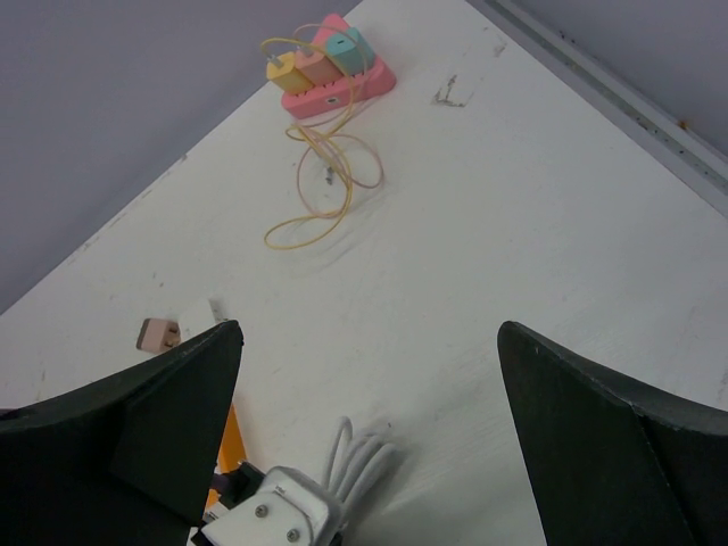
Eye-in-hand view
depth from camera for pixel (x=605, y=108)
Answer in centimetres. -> 40 centimetres.
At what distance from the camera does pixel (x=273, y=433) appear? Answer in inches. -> About 17 inches.
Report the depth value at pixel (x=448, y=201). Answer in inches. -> Approximately 17 inches.
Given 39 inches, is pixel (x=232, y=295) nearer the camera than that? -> yes
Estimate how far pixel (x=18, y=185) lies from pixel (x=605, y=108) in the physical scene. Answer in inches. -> About 31 inches apart.
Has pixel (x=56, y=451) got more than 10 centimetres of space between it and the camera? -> no
